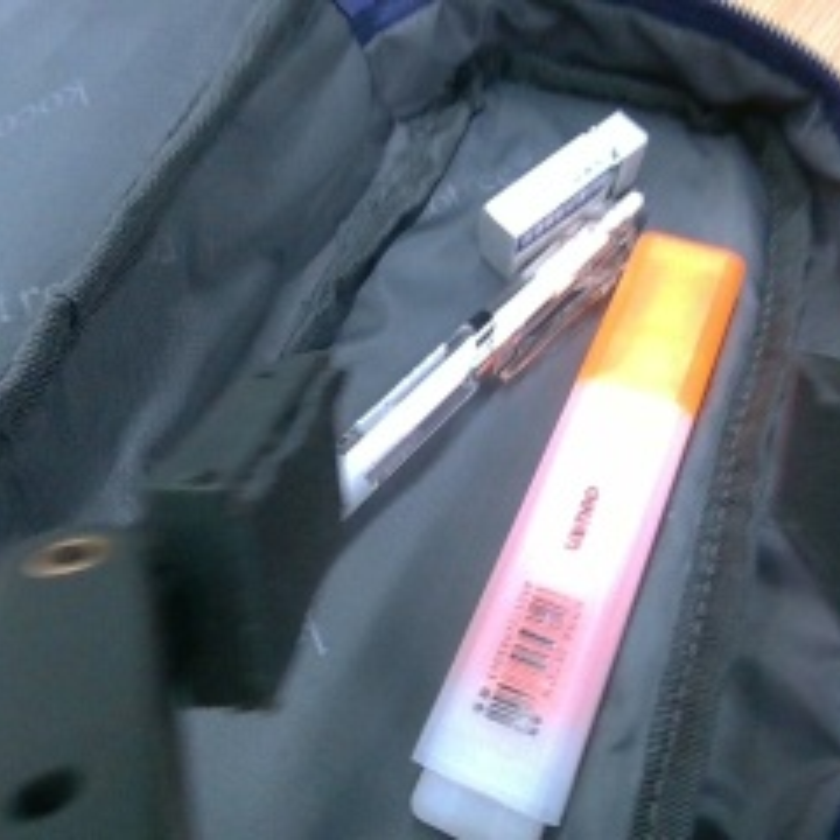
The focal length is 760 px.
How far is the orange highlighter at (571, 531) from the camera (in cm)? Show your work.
Physical size ≈ 2.4 cm
Opposite edges: (518, 513), (647, 557)
Size in pixels = √((647 − 518)² + (557 − 513)²) = 136 px
Distance from the camera = focal length × physical size ÷ size in pixels = 760 × 2.4 ÷ 136 = 13.4 cm
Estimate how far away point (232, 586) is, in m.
0.069
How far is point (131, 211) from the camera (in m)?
0.132
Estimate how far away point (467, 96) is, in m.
0.196
